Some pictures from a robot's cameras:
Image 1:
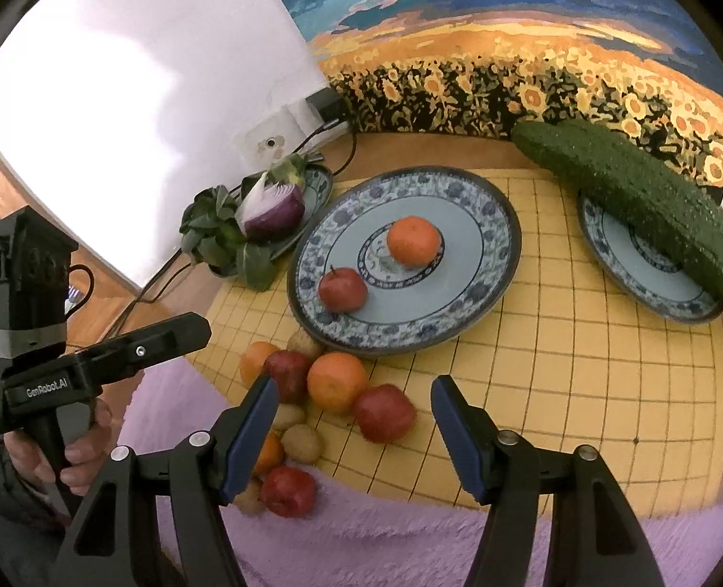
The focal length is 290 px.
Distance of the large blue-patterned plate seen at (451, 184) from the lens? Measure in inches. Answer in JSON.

{"result_in": 8.9}

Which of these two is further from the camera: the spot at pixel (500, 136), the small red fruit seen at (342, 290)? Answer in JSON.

{"result": "spot at pixel (500, 136)"}

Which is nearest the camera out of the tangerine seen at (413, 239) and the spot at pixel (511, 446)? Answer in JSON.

{"result": "spot at pixel (511, 446)"}

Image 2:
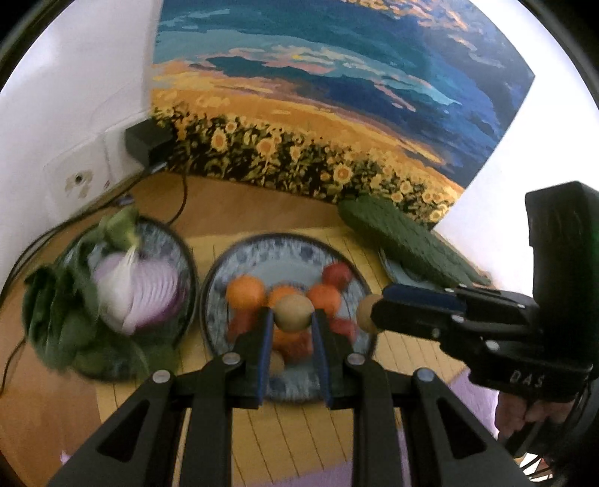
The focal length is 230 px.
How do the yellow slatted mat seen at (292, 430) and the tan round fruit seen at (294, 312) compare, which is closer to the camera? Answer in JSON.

{"result": "tan round fruit"}

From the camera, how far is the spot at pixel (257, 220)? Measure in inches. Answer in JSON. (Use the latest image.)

{"result_in": 11.2}

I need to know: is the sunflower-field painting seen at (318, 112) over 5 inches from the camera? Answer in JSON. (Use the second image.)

{"result": true}

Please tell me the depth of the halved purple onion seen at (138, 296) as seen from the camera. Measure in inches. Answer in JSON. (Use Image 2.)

{"result_in": 5.5}

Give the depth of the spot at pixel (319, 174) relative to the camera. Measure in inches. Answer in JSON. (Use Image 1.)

{"result_in": 12.6}

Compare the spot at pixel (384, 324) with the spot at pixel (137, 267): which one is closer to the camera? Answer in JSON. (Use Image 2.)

{"result": "spot at pixel (384, 324)"}

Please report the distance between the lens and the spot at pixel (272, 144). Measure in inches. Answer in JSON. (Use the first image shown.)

{"result_in": 15.2}

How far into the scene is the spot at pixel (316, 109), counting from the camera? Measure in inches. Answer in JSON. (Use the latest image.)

{"result_in": 8.9}

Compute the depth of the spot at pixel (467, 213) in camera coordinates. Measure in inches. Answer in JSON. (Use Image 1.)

{"result_in": 8.2}

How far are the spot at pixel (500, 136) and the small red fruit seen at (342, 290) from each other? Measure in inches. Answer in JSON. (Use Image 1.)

{"result_in": 9.6}

